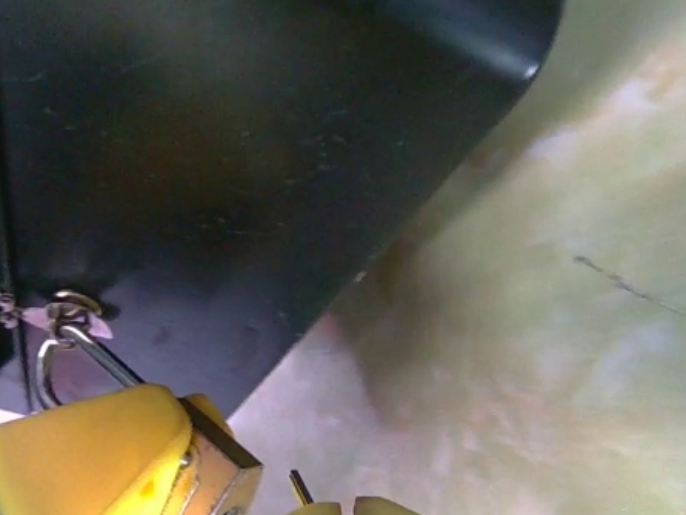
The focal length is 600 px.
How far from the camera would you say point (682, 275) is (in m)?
0.112

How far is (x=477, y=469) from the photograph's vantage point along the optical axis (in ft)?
0.530

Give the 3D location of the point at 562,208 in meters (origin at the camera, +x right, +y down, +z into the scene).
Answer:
(0.051, -0.011, 0.141)

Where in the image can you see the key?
(300,486)

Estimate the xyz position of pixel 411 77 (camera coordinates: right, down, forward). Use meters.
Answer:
(0.009, -0.025, 0.084)

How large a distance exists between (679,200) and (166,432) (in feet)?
0.354

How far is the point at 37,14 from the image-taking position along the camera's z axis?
0.272 ft

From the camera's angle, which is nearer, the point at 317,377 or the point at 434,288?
the point at 434,288

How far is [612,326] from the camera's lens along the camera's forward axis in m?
0.125

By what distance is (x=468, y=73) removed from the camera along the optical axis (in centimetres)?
8.3

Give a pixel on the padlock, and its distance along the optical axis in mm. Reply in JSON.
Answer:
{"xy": [213, 483], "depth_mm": 114}

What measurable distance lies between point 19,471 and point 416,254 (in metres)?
0.130

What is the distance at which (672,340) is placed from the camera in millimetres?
112

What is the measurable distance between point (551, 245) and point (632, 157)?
0.090 ft

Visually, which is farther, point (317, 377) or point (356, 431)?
point (317, 377)

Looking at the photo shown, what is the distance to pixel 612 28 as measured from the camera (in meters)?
0.132

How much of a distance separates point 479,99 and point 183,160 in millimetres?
51

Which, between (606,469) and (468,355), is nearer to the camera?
(606,469)

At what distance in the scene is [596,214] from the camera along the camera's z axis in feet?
0.432
